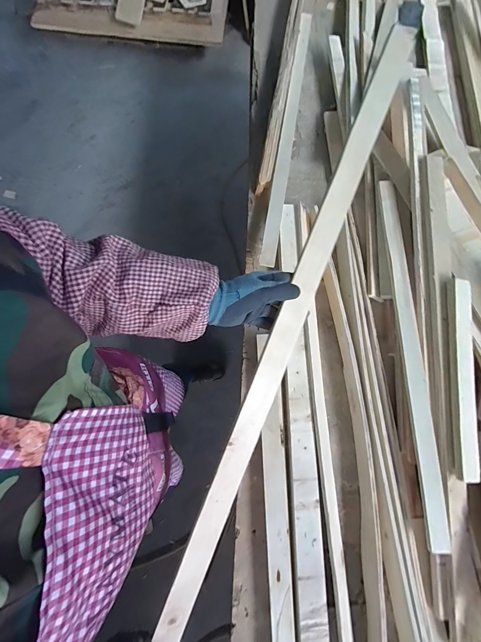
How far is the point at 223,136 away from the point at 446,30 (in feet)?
3.182

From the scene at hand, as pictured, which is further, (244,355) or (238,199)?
(238,199)

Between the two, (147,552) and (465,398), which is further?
(147,552)

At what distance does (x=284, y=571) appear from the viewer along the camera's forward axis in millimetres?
514

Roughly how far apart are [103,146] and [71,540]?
1765mm

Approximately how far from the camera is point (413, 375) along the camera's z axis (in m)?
0.573

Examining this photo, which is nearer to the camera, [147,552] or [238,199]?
[147,552]

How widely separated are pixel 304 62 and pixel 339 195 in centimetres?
79.3

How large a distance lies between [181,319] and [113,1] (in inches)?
84.48

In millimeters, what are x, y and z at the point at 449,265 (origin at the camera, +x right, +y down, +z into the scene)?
(429, -115, 581)

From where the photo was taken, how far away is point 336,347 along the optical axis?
665mm

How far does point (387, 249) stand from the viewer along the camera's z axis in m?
0.644

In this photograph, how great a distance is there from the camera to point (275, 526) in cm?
53.8

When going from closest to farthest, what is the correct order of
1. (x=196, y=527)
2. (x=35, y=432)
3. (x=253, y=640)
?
1. (x=35, y=432)
2. (x=196, y=527)
3. (x=253, y=640)

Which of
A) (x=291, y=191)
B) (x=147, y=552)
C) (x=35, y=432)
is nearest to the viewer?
(x=35, y=432)

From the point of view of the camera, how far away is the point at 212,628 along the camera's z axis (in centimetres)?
101.6

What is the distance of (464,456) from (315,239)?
1.572 feet

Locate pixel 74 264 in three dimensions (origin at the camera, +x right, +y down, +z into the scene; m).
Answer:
(-0.165, -0.056, 0.273)

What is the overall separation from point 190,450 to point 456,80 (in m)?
1.602

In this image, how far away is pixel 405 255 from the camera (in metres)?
0.623

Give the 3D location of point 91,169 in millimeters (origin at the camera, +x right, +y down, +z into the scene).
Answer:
(-772, -783, 1427)

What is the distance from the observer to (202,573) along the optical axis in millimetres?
398

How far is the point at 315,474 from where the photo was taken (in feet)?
1.815
